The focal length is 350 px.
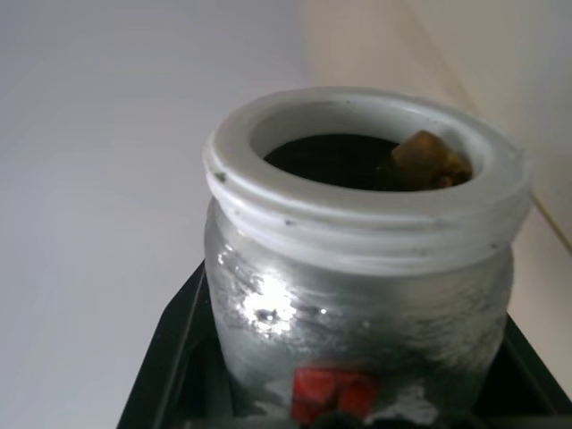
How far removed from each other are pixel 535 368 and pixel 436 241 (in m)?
0.03

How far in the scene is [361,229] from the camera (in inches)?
2.35

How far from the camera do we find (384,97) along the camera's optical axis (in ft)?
0.22

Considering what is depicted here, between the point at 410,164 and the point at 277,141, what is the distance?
0.080 ft

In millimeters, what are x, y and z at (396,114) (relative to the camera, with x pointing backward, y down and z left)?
(-67, -19, -21)

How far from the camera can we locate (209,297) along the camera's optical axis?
0.07 m

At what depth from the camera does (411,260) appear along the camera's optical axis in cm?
6.2

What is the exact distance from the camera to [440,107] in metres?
0.07

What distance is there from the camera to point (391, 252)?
0.06m

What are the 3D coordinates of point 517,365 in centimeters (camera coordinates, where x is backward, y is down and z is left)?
(-6.3, 2.7, -4.2)

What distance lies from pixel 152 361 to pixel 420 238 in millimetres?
49

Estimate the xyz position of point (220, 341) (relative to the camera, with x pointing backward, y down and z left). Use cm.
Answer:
(-6.2, 2.2, 1.2)

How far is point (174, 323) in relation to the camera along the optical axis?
0.06 metres

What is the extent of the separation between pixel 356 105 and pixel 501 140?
1.06 inches

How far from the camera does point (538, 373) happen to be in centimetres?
6.2

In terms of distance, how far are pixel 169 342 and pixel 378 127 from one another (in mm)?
55

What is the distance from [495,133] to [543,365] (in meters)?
0.04

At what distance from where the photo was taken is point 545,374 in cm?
6.2
